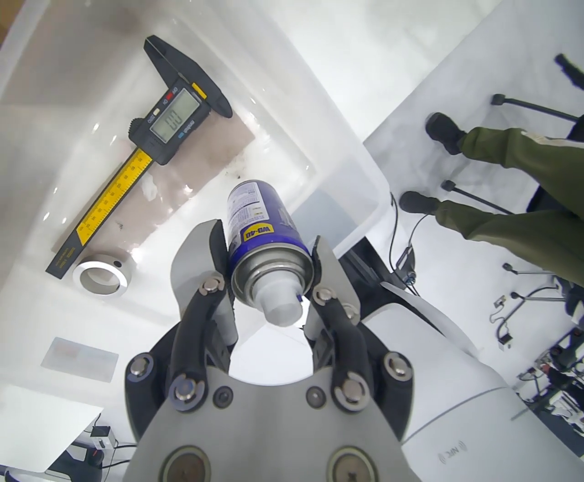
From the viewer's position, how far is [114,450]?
1.678m

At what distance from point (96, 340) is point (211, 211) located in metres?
0.231

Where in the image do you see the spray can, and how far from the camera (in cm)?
(255,205), 13.6 cm

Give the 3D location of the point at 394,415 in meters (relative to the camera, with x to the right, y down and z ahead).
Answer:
(0.035, 0.051, 0.062)

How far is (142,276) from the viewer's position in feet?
0.775

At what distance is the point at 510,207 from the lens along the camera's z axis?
53.80 inches

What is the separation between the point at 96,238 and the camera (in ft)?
0.665

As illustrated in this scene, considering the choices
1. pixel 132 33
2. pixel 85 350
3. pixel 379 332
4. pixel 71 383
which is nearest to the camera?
pixel 132 33

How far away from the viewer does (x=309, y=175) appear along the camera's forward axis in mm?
225

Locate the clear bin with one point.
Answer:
(346, 150)

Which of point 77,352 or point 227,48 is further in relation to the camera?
point 77,352

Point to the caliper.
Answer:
(137,168)

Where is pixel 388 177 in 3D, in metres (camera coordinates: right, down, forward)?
(0.548, -0.326, 1.060)

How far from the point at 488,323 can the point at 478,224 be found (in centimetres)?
188.0

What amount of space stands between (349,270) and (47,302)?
2.646ft

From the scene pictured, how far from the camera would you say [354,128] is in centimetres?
21.1

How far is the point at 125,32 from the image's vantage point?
0.138 m

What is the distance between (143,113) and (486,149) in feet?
3.938

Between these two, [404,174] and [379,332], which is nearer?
[379,332]

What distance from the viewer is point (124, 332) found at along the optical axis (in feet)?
0.884
